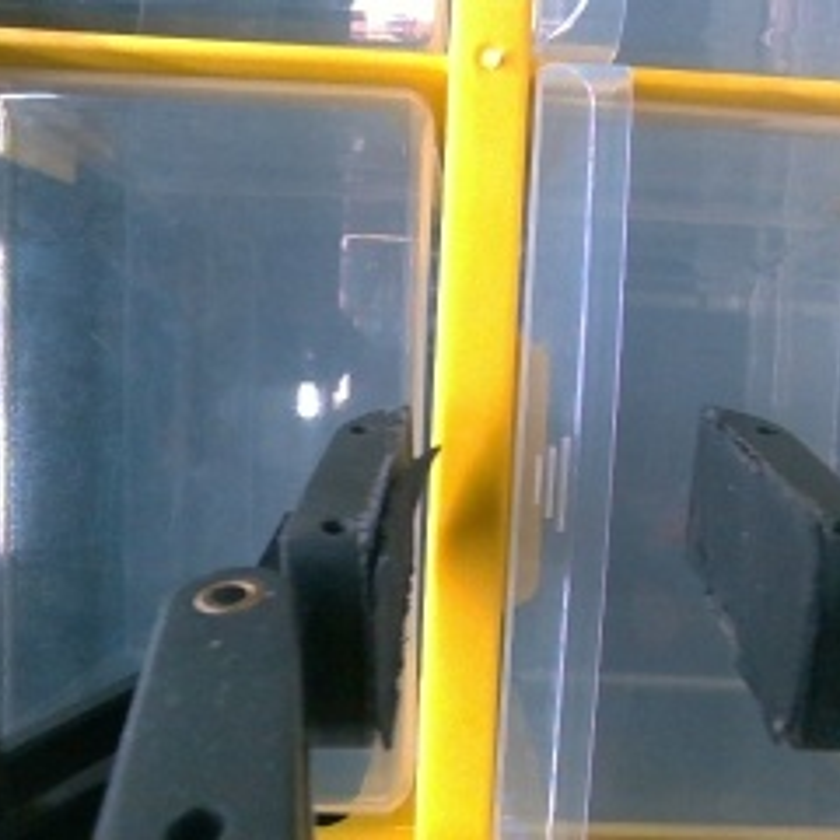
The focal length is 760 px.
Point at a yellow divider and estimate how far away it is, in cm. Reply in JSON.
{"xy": [470, 435], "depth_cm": 11.3}
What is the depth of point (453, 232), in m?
0.111
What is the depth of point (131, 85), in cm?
11.4
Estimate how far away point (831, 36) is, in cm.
12.1
